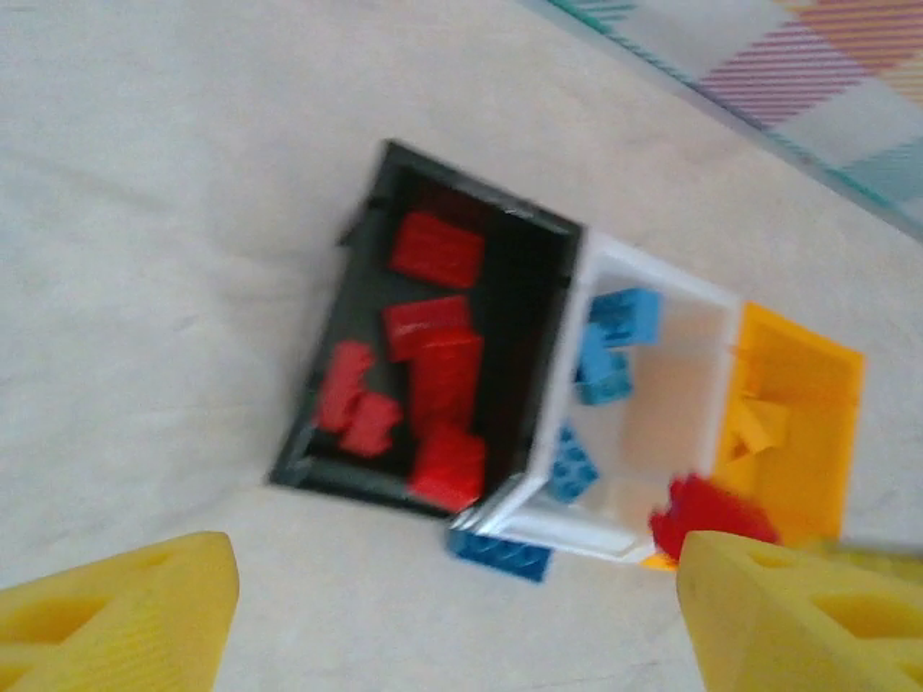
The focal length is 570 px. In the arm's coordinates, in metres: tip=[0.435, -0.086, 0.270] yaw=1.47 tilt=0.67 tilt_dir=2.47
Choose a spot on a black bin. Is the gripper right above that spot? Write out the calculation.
Black bin: at (534, 317)
Going straight down, the gripper lands at: (291, 457)
Gap right in the image ≈ 0.131 m
Gap up in the image ≈ 0.075 m
Image right, in the arm's axes = (cos(yaw), sin(yaw)) = (cos(1.47), sin(1.47)) = (0.101, 0.995)
Image up, in the arm's axes = (-sin(yaw), cos(yaw)) = (-0.995, 0.101)
Move = gap right · image right + gap up · image up = 0.131 · (0.101, 0.995) + 0.075 · (-0.995, 0.101) = (-0.061, 0.138) m
Target = tip + move = (0.435, -0.086) + (-0.061, 0.138) = (0.374, 0.052) m
Distance to move = √((-0.061)² + 0.138²) = 0.151 m
Lined up (within 0.02 m)? 0.151 ≥ 0.02, so no
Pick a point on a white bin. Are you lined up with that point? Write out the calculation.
White bin: at (671, 418)
Going straight down, the gripper lands at: (291, 457)
Gap right in the image ≈ 0.240 m
Gap up in the image ≈ 0.015 m
Image right, in the arm's axes = (cos(yaw), sin(yaw)) = (cos(1.47), sin(1.47)) = (0.101, 0.995)
Image up, in the arm's axes = (-sin(yaw), cos(yaw)) = (-0.995, 0.101)
Move = gap right · image right + gap up · image up = 0.240 · (0.101, 0.995) + 0.015 · (-0.995, 0.101) = (0.009, 0.240) m
Target = tip + move = (0.435, -0.086) + (0.009, 0.240) = (0.444, 0.154) m
Distance to move = √(0.009² + 0.240²) = 0.240 m
Lined up (within 0.02 m)? 0.240 ≥ 0.02, so no
